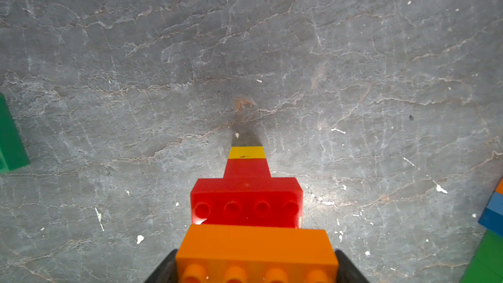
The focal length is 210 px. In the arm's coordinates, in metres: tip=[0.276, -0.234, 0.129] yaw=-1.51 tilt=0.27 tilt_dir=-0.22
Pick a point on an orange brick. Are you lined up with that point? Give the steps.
Orange brick: pixel (257, 247)
Spot straight below the gripper: (256, 257)
Error right in the image ≈ 0.000 m
Error up in the image ≈ 0.011 m
Image right, in the arm's axes = (cos(yaw), sin(yaw)) = (cos(-1.51), sin(-1.51)) = (0.061, -0.998)
Image up, in the arm's axes = (-sin(yaw), cos(yaw)) = (0.998, 0.061)
Move = error right * image right + error up * image up = 0.000 * (0.061, -0.998) + 0.011 * (0.998, 0.061) = (0.011, 0.001) m
New position = tip + move = (0.276, -0.234) + (0.011, 0.001) = (0.287, -0.233) m
Distance to move = sqrt(0.011^2 + 0.001^2) = 0.011 m
Lined up (within 0.02 m)? 0.011 < 0.02, so yes
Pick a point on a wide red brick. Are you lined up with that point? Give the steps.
Wide red brick: pixel (246, 195)
Spot straight below the gripper: (256, 257)
Error right in the image ≈ -0.003 m
Error up in the image ≈ 0.014 m
Image right, in the arm's axes = (cos(yaw), sin(yaw)) = (cos(-1.51), sin(-1.51)) = (0.061, -0.998)
Image up, in the arm's axes = (-sin(yaw), cos(yaw)) = (0.998, 0.061)
Move = error right * image right + error up * image up = -0.003 * (0.061, -0.998) + 0.014 * (0.998, 0.061) = (0.014, 0.004) m
New position = tip + move = (0.276, -0.234) + (0.014, 0.004) = (0.290, -0.230) m
Distance to move = sqrt(0.014^2 + 0.004^2) = 0.015 m
Lined up (within 0.02 m)? 0.015 < 0.02, so yes
